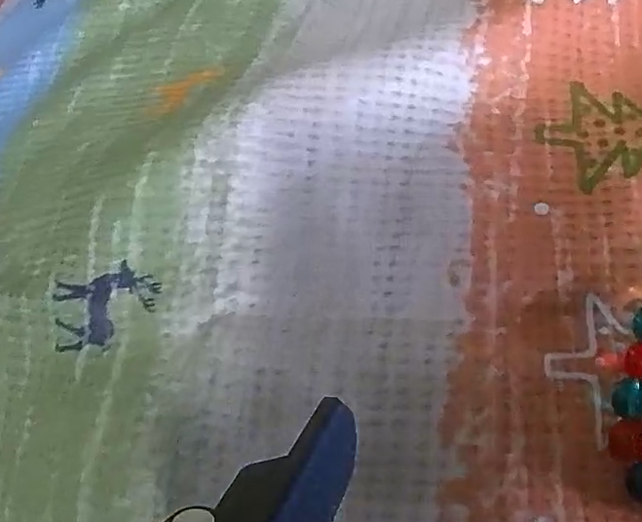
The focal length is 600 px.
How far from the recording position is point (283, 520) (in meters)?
0.084

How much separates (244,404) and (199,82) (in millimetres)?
114

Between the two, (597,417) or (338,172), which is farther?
(338,172)

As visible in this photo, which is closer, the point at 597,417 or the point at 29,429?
the point at 597,417

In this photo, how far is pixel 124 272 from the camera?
0.169m

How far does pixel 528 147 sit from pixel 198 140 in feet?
0.321

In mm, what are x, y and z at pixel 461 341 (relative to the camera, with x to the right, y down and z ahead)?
(31, 18, 131)

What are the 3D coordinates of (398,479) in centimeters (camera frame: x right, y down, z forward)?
(1.5, 4.6, 12.1)

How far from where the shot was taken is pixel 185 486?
0.134m

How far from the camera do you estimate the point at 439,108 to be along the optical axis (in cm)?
16.2

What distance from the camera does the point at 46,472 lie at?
0.148 metres

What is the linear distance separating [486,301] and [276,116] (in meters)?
0.084

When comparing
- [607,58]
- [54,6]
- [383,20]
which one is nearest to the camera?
[607,58]

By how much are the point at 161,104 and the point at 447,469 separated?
15.1 centimetres

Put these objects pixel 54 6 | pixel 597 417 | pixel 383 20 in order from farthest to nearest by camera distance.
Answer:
pixel 54 6, pixel 383 20, pixel 597 417

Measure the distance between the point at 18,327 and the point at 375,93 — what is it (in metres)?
0.133

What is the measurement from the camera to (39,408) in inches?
6.21

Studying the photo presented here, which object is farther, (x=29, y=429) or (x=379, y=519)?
(x=29, y=429)

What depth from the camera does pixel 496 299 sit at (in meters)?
0.133

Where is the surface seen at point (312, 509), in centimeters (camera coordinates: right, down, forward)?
(-0.3, 4.1, 9.6)

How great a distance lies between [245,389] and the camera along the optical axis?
141 mm

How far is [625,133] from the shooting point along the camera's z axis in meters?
0.141
